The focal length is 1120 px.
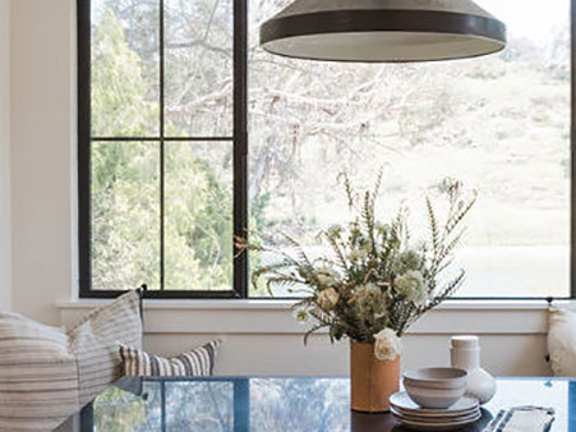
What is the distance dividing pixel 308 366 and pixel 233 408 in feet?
4.90

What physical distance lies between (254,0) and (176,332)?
1266mm

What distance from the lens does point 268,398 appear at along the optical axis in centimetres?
285

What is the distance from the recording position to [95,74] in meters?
4.39

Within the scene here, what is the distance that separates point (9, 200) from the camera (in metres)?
4.31

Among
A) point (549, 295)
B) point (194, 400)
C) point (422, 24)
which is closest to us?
point (422, 24)

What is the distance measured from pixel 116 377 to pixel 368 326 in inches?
64.8

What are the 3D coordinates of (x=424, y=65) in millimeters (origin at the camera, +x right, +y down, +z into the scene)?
(515, -565, 4247)

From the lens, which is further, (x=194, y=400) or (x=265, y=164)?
(x=265, y=164)

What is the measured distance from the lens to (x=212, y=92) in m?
4.32

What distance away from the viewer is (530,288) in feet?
13.8

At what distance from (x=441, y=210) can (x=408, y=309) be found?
1.63 m

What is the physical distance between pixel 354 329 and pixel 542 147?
1.86 meters

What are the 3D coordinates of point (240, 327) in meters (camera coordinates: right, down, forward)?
(-0.17, 0.42, 4.23)

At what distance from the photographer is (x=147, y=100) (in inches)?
171

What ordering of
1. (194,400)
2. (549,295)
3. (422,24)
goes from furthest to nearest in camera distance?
(549,295)
(194,400)
(422,24)

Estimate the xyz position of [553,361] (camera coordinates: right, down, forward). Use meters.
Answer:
(0.95, 0.52, 3.95)

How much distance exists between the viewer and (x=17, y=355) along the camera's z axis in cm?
387

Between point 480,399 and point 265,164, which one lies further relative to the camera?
point 265,164

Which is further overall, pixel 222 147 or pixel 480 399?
pixel 222 147

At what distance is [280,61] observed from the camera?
4302 mm

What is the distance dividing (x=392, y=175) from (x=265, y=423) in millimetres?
1867

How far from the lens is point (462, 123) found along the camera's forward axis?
13.9 ft
